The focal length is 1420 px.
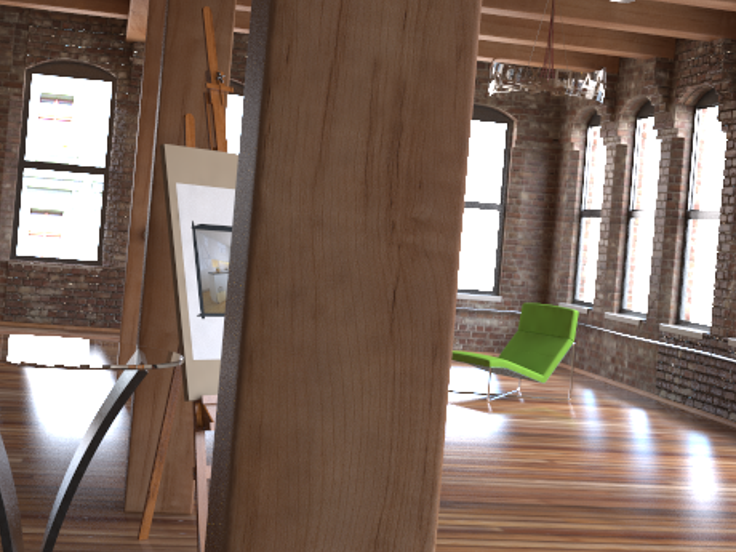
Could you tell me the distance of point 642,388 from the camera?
43.1 feet

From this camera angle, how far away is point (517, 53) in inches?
553

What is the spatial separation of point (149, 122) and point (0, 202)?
506 cm

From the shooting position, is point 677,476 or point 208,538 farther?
point 677,476

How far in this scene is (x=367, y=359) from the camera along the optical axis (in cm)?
194

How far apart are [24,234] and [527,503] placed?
9.39 metres

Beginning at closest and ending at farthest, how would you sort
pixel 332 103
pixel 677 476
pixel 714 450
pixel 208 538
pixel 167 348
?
pixel 332 103
pixel 208 538
pixel 167 348
pixel 677 476
pixel 714 450

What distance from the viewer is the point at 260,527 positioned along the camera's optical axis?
1930mm

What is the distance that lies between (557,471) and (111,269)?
8.12 metres

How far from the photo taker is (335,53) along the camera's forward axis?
1.92 meters

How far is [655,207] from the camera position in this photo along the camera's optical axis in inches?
536

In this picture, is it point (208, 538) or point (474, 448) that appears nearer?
point (208, 538)

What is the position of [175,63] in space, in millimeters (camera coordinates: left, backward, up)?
(837, -6224, 929)

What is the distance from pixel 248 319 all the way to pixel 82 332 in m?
13.5

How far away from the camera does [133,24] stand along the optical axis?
13689 mm

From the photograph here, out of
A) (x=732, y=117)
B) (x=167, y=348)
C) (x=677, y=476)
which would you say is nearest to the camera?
(x=167, y=348)

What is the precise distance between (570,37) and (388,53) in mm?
10995

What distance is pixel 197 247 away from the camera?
210 inches

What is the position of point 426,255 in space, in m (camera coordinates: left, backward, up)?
(-0.08, -1.95, 0.03)

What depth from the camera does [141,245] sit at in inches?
417

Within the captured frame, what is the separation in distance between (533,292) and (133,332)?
665 cm

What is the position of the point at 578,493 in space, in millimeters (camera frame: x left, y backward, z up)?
(-1128, -7571, -1164)

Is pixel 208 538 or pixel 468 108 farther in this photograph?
pixel 208 538
